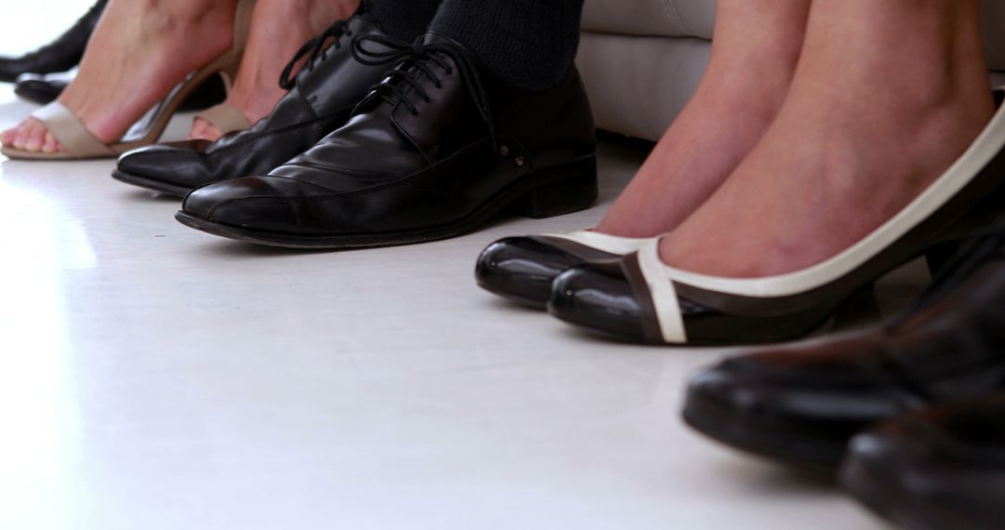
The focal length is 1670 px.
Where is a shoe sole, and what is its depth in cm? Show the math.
Location: (513, 198)
Edges: (180, 222), (597, 189)
Size in pixels = sqrt((597 - 180)**2 + (222 - 189)**2) = 418 px
Real size ~ 29.4 cm
Distance from the camera = focal length * real size / size in pixels = 1670 * 29.4 / 418 = 117.5 cm
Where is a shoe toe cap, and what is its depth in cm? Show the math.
Location: (523, 269)
Edges: (475, 271), (581, 262)
Size in pixels = sqrt((581 - 475)**2 + (271 - 262)**2) = 106 px
Real size ~ 5.9 cm
Distance from the camera = focal length * real size / size in pixels = 1670 * 5.9 / 106 = 93.0 cm
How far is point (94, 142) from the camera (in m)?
1.515
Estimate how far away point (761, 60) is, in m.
0.941
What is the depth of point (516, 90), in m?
1.132
